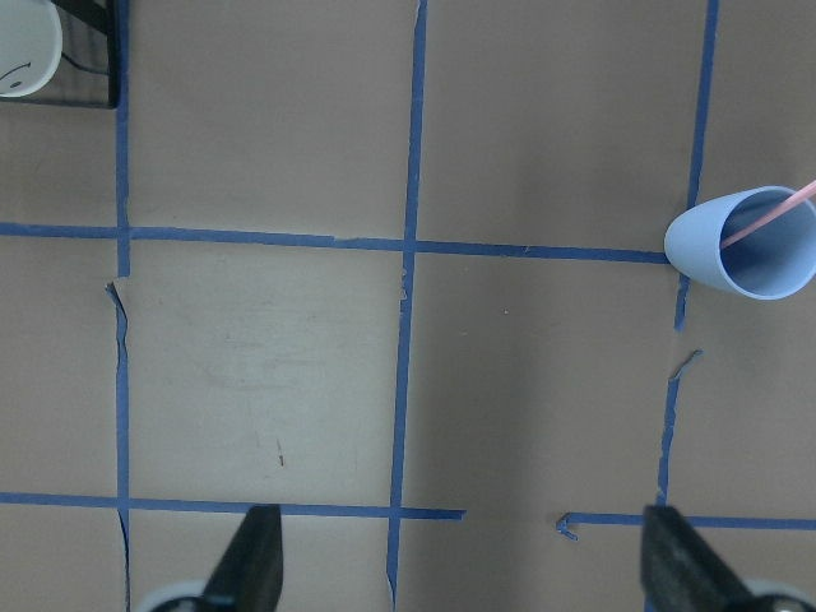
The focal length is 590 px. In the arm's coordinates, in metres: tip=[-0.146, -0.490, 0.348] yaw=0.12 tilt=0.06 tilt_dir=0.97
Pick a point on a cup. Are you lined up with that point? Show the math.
Cup: pixel (766, 267)
Where the gripper would land: (413, 346)
Gap right in the picture ≈ 0.274 m
Gap up in the picture ≈ 0.063 m
Picture right, in the arm's axes = (cos(yaw), sin(yaw)) = (cos(0.12), sin(0.12)) = (0.993, 0.120)
Picture up, in the arm's axes = (-sin(yaw), cos(yaw)) = (-0.120, 0.993)
Move = gap right * picture right + gap up * picture up = 0.274 * (0.993, 0.120) + 0.063 * (-0.120, 0.993) = (0.265, 0.095) m
Goal = tip + move = (-0.146, -0.490) + (0.265, 0.095) = (0.119, -0.395) m
Length of the move = sqrt(0.265^2 + 0.095^2) = 0.282 m
Lined up (within 0.02 m)? 0.282 >= 0.02, so no
